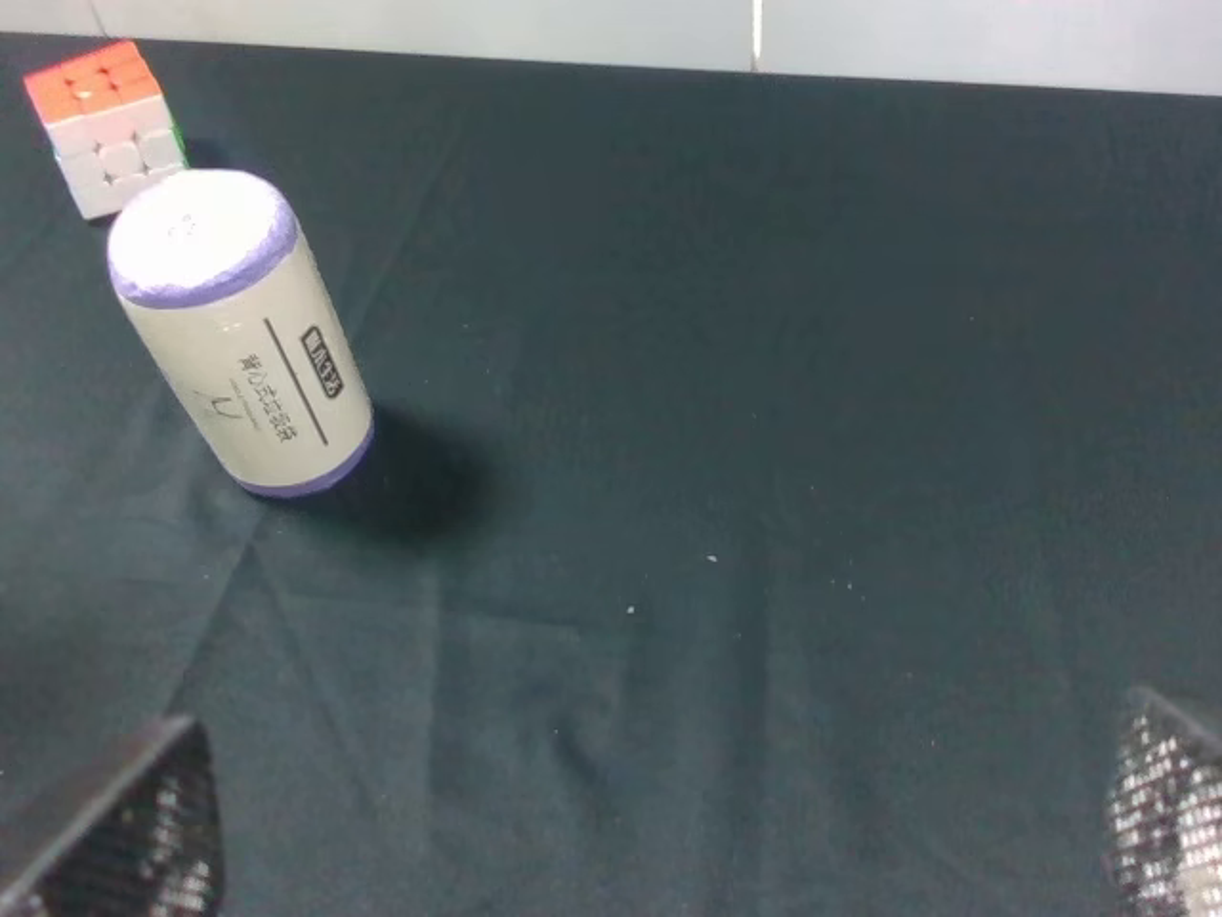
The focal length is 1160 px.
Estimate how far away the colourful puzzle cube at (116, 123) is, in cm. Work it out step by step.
Real span ≈ 6.0 cm
Edges: (56, 150), (165, 103)
Apparent span = √((165 - 56)² + (150 - 103)²) = 119 px
Distance = focal length × real span / apparent span = 1160 × 6.0 / 119 = 58.5 cm
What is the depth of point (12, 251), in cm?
59.9
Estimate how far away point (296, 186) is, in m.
0.620
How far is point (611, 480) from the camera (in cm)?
47.5
